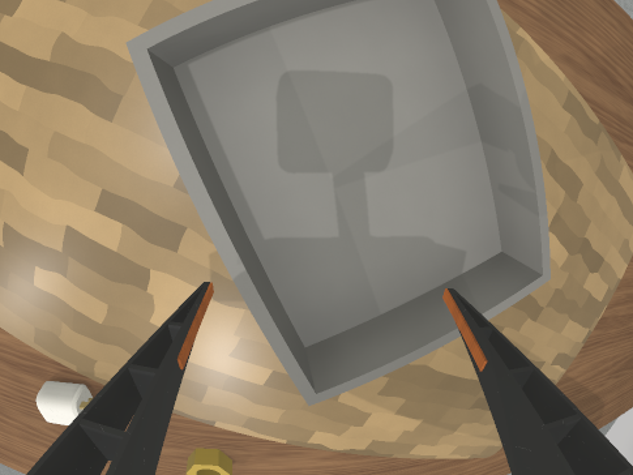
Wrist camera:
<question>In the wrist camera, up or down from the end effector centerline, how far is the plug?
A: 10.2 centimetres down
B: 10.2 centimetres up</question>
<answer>A</answer>
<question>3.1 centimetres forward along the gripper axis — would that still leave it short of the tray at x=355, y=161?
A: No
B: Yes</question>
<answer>B</answer>
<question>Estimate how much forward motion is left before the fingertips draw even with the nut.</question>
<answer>1.2 centimetres</answer>
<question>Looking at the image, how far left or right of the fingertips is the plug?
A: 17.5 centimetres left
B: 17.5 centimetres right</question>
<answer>A</answer>
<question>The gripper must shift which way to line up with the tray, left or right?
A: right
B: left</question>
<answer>A</answer>
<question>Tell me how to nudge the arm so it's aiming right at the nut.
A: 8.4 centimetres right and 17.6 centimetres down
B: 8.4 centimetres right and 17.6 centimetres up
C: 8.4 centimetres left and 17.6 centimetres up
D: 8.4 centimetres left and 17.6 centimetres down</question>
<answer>D</answer>
